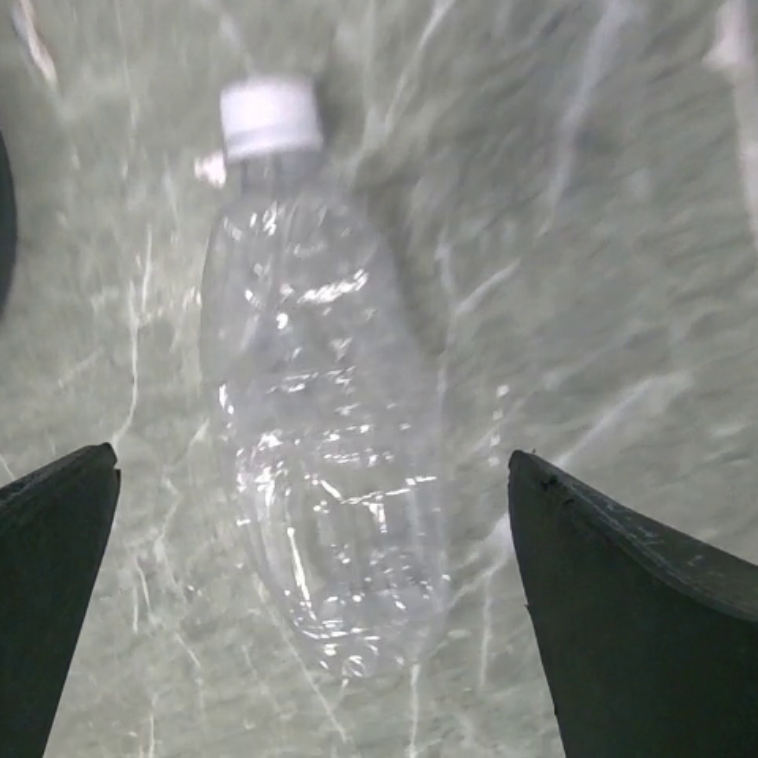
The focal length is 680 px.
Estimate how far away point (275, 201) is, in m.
0.249
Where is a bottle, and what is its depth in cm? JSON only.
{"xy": [313, 359], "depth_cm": 26.8}
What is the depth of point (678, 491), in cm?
26.8
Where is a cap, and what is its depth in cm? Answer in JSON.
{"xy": [267, 103], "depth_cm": 23.8}
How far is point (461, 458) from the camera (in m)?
0.274
